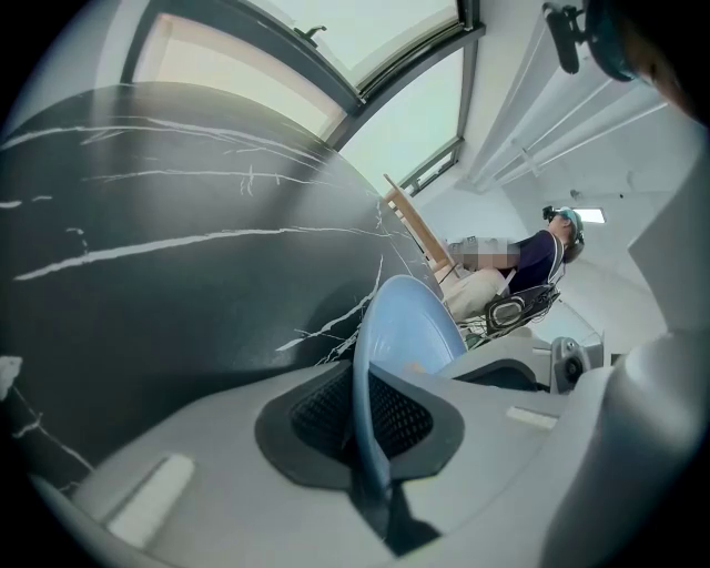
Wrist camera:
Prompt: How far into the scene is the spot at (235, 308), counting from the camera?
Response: About 7.9 cm.

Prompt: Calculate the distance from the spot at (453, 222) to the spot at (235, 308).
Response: I'd say 370.7 cm.

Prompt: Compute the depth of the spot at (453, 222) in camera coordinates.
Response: About 295.5 cm from the camera.

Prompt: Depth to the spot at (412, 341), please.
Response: 16.8 cm, roughly.

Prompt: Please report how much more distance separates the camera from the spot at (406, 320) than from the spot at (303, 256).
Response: I'd say 4.2 cm.

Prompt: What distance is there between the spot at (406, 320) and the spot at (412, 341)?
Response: Roughly 2.4 cm.

